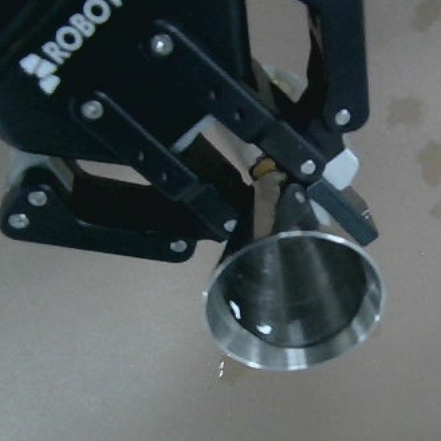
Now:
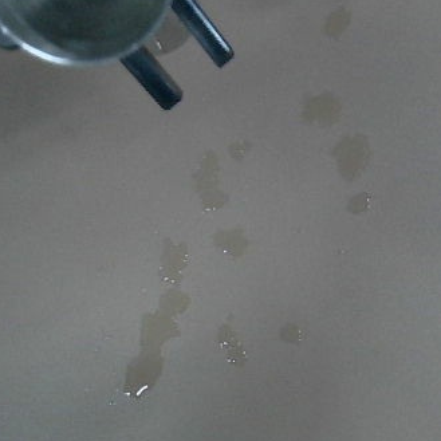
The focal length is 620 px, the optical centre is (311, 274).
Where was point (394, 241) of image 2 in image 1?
out of view
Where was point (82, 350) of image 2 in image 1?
[177, 343]
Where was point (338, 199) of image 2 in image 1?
[420, 202]
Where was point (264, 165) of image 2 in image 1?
hidden
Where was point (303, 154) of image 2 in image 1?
[386, 159]
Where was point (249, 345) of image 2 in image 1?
hidden
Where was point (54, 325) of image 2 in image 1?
[148, 322]
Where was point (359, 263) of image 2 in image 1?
[439, 263]
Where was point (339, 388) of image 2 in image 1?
[415, 369]
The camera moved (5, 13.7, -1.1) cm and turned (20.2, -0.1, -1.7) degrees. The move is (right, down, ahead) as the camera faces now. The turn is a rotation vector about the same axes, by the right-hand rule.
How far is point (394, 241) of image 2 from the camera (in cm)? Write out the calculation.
Same point in image 1: out of view, so can't triangulate
Depth by eye ≈ 37.7 cm
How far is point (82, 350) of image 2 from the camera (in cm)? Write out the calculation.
Same point in image 1: (177, 343)
Lens distortion: small
Without the rotation = (177, 343) rotated by (-20.2, 0.1, 1.7) degrees = (158, 579)
Shift in y = 579 - 350 = 229 px
Pixels from centre = 579 - 274 = 305 px
Depth = (focal length * move down - pixels from centre * move ahead) / shift = (620 * 13.7 - 305 * (-1.1)) / 229 = (8494 - (-335.5)) / 229 = 8829.5 / 229 = 38.6 cm
